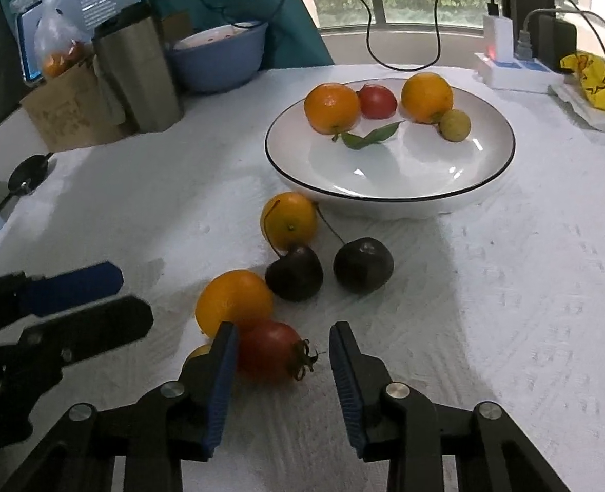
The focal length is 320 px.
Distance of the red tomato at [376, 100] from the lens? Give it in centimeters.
~23.9 centimeters
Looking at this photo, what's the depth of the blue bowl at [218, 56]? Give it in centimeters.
~33.9 centimeters
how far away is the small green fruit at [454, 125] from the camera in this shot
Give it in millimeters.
~201 millimeters
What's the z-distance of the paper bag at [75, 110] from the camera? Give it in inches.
~13.3 inches
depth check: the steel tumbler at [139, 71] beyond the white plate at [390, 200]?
yes
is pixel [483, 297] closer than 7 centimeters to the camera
no
